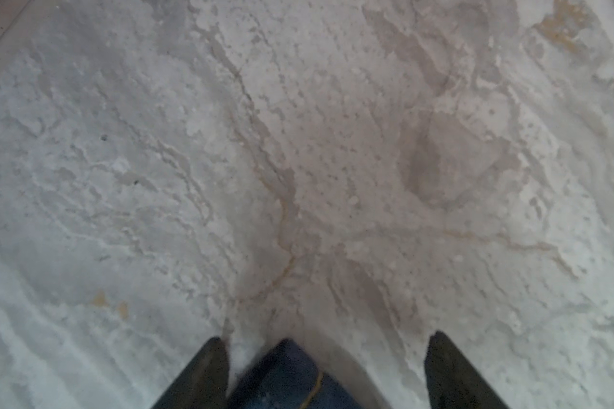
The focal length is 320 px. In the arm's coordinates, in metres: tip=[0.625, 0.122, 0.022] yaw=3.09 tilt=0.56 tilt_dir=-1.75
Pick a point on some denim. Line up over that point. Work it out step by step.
Denim: pixel (292, 406)
Going straight down, the gripper lands at: (321, 343)
Offset right in the picture ≈ -0.009 m
Offset up in the picture ≈ -0.015 m
Picture right, in the arm's axes = (cos(yaw), sin(yaw)) = (cos(3.09), sin(3.09)) = (-0.999, 0.052)
Picture up, in the arm's axes = (-sin(yaw), cos(yaw)) = (-0.052, -0.999)
Move = offset right × picture right + offset up × picture up = -0.009 × (-0.999, 0.052) + (-0.015) × (-0.052, -0.999) = (0.010, 0.015) m
Target = tip + move = (0.625, 0.122) + (0.010, 0.015) = (0.635, 0.137) m
Length of the move = √(0.010² + 0.015²) = 0.018 m
Lined up before the move (within 0.02 m)? 0.018 < 0.02, so yes
